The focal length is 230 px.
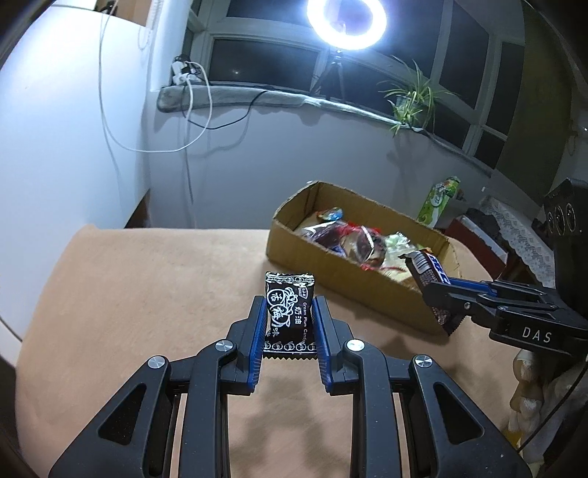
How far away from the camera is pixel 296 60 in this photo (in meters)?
1.03

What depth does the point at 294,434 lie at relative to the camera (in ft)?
0.45

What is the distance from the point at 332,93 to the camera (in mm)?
621

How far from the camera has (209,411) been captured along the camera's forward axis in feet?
0.15

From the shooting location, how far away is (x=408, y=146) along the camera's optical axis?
0.70 metres

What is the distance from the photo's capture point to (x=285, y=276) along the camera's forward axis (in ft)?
0.41

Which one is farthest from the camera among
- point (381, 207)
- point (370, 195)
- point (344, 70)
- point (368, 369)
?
point (370, 195)

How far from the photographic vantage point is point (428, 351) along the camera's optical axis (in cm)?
21.8

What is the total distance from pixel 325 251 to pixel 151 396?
0.20 metres

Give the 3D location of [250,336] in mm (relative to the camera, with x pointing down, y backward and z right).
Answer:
(36, -82, -15)

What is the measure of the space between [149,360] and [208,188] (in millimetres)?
694

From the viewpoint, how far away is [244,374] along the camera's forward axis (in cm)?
6.8

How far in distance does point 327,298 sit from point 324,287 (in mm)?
16

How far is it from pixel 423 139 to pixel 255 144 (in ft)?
2.04

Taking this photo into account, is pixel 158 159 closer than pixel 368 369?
No

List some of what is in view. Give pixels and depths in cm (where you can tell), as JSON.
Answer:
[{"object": "green carton", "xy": [439, 200], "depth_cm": 80.3}, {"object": "plant", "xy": [411, 96], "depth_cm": 56.4}, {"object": "tan cloth table", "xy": [146, 279], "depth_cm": 22.8}, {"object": "bar", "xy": [426, 272], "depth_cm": 15.2}, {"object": "black plum candy packet", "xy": [290, 313], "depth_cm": 11.0}, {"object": "ring light", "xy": [345, 22]}]

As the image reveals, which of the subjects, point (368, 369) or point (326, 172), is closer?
point (368, 369)

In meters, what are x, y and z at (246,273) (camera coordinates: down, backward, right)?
(0.036, -0.270, -0.053)
